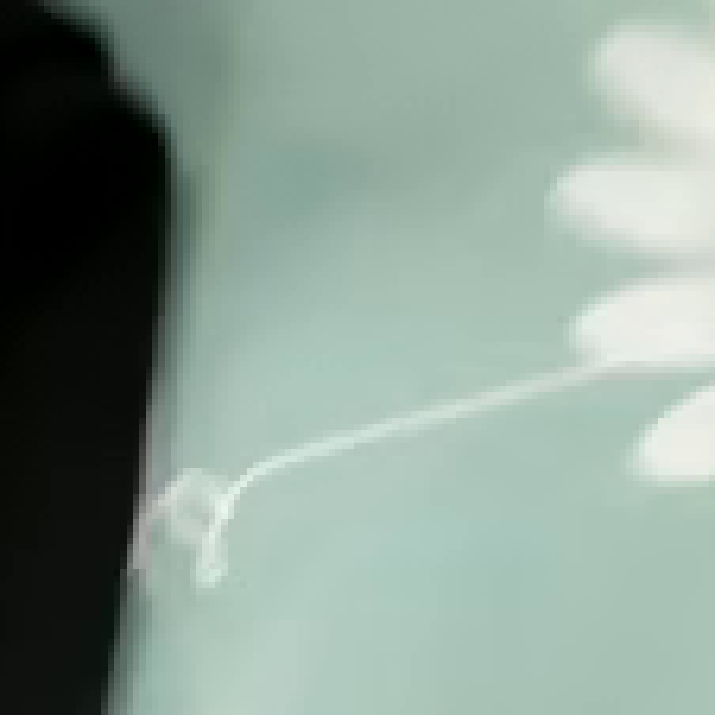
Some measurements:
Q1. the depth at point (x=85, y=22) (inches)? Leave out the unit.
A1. 10

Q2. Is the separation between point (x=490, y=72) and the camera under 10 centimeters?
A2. nope

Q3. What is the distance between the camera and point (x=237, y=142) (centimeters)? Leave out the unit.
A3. 25

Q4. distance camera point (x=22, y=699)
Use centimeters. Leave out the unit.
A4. 29

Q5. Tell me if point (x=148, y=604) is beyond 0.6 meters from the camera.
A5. nope

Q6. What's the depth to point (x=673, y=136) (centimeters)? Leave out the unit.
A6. 23

